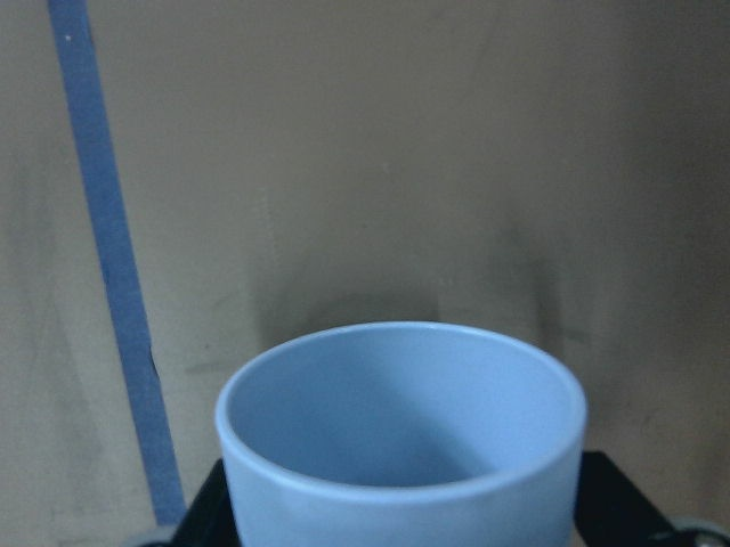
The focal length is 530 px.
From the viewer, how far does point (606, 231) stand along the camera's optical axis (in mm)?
156

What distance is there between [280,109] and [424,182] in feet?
0.149

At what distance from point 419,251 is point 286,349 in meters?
0.047

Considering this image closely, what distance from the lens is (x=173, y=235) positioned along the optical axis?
152 millimetres

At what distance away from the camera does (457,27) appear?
145 mm

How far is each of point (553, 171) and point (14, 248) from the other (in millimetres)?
156

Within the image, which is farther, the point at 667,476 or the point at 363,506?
the point at 667,476

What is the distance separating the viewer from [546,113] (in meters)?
0.150

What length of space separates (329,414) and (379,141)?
3.05 inches

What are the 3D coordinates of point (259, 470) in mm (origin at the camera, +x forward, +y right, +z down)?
(109, -22, 40)

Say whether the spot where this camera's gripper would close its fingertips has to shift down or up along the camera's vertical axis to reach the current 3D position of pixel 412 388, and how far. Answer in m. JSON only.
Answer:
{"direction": "up", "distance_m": 0.026}

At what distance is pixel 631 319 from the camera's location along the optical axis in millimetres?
160

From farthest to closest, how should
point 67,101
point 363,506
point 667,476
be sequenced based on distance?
point 667,476 → point 67,101 → point 363,506

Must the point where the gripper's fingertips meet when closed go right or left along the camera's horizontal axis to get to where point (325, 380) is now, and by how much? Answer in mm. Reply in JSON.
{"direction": "left", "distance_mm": 24}

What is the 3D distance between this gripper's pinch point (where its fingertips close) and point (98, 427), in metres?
0.094

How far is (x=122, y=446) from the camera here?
0.530 feet

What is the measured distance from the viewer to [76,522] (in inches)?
6.50

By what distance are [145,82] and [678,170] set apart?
0.502 ft

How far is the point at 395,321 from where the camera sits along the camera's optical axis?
0.505ft

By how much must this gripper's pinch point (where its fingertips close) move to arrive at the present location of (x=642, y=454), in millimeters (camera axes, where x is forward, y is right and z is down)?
(7, 75, -1)

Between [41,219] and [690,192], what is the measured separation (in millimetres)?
187

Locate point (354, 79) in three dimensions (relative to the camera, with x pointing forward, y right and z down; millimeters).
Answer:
(147, -3, -54)

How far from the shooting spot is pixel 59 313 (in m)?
0.155

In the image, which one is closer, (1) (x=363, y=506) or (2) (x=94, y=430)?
(1) (x=363, y=506)

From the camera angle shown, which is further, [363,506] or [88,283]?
[88,283]

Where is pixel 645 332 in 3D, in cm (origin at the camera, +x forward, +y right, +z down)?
(16.1, 8.5, 1.7)

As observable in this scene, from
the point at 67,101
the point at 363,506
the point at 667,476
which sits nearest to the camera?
the point at 363,506
